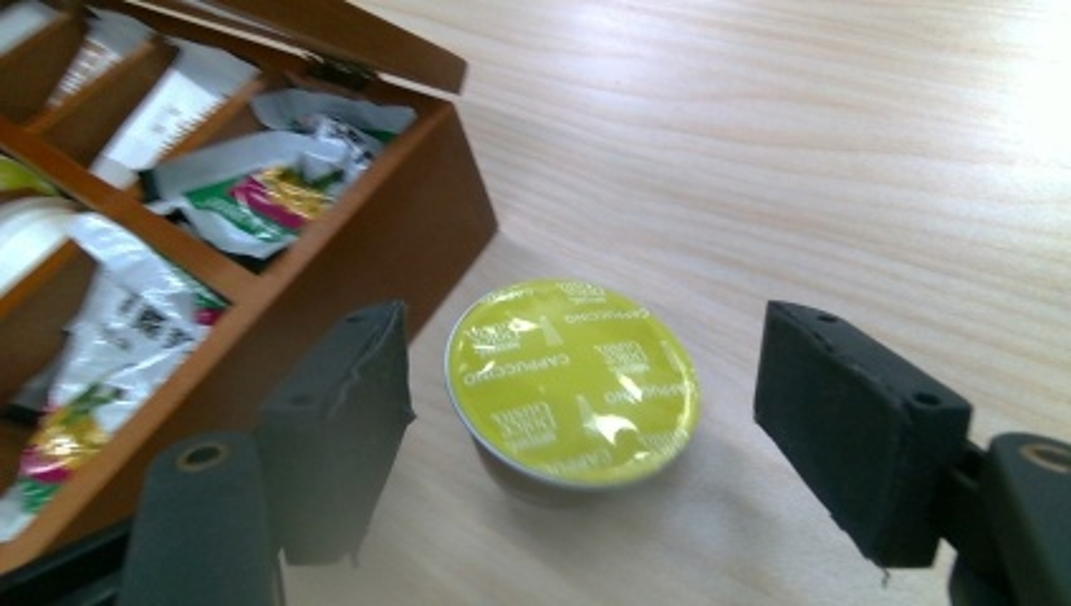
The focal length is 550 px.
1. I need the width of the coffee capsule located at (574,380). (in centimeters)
roughly 5 cm
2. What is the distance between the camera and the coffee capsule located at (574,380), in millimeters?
roughly 98 mm
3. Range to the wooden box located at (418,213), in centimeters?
roughly 14 cm
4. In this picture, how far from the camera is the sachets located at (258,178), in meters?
roughly 0.14 m
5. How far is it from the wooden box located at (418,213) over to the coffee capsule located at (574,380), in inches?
roughly 3 in
